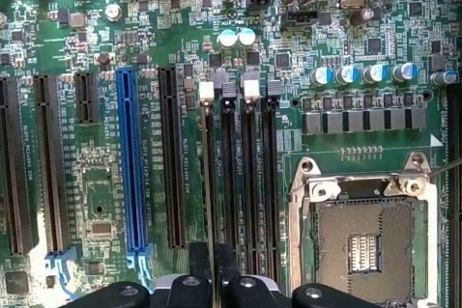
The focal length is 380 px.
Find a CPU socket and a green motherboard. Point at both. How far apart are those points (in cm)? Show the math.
CPU socket: at (365, 245), depth ≈ 19.7 cm
Green motherboard: at (96, 39), depth ≈ 19.3 cm
Difference in the image plane ≈ 17.5 cm
Depth difference = 19.7 − 19.3 = 0.4 cm
Straight-line distance = √(difference in the image plane² + depth difference²) = √(17.5² + 0.4²) = 17.5 cm
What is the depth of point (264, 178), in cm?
19.5
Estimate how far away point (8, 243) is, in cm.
20.1
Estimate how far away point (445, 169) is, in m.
0.180
